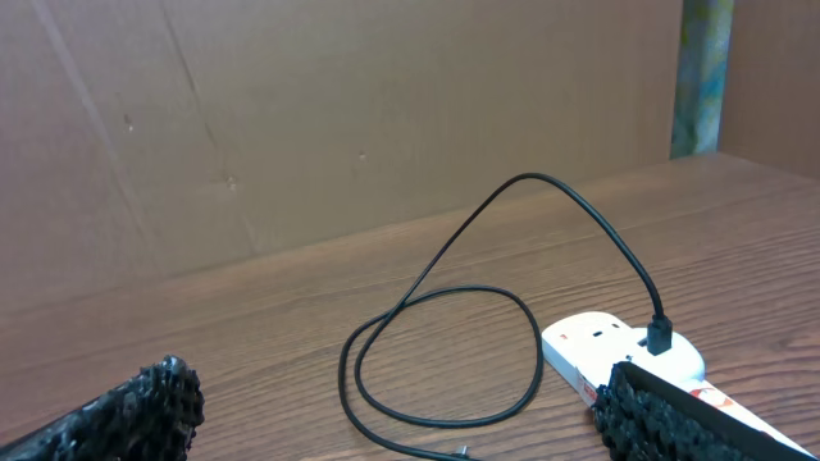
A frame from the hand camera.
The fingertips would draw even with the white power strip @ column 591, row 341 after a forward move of 7.0 inches.
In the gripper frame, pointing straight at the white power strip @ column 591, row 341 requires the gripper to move down.
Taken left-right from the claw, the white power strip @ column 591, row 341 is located 5.4 inches right.
